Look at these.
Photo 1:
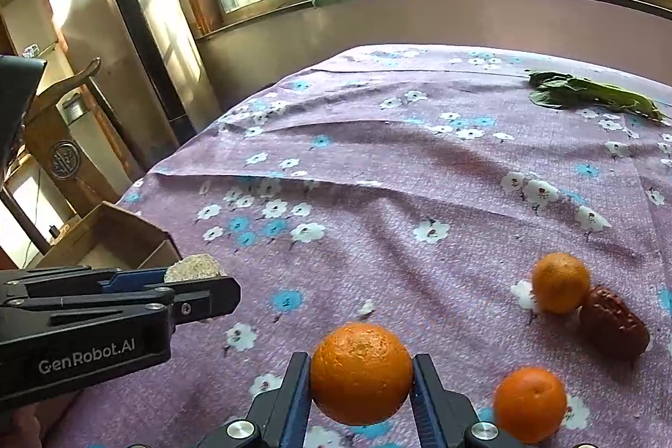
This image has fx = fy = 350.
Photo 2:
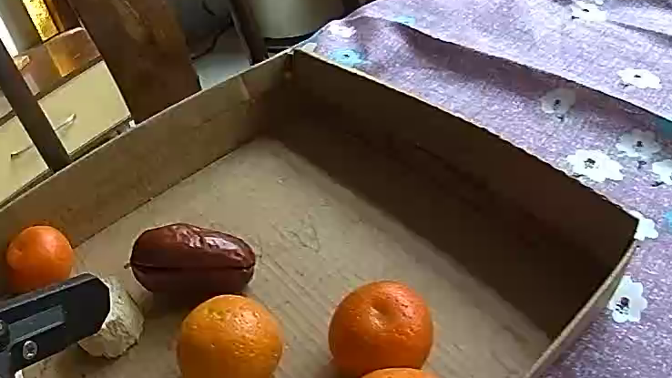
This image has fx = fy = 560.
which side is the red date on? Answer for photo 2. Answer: Left.
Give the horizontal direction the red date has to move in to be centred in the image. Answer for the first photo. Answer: Left.
